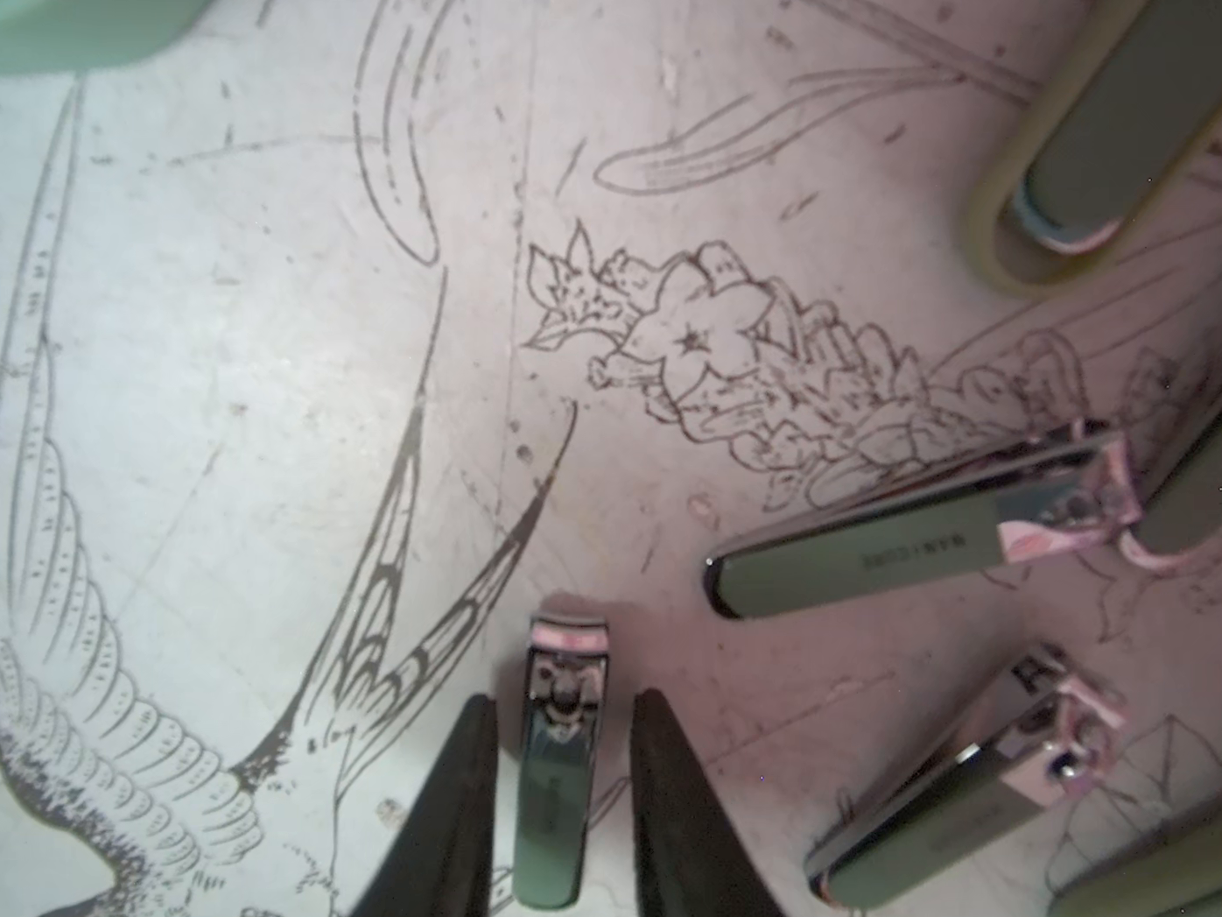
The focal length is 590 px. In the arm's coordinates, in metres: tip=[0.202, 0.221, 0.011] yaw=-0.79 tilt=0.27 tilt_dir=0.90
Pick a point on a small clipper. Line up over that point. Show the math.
Small clipper: at (568, 643)
Where the gripper would land: (567, 729)
Gap right in the picture: about 0.001 m
Gap up in the picture: about 0.015 m
Picture right, in the arm's axes = (cos(yaw), sin(yaw)) = (cos(-0.79), sin(-0.79)) = (0.704, -0.710)
Picture up, in the arm's axes = (-sin(yaw), cos(yaw)) = (0.710, 0.704)
Move = gap right * picture right + gap up * picture up = 0.001 * (0.704, -0.710) + 0.015 * (0.710, 0.704) = (0.011, 0.010) m
Target = tip + move = (0.202, 0.221) + (0.011, 0.010) = (0.213, 0.231) m
Distance to move = sqrt(0.011^2 + 0.010^2) = 0.015 m
Lined up already (within 0.02 m)? 0.015 < 0.02, so yes
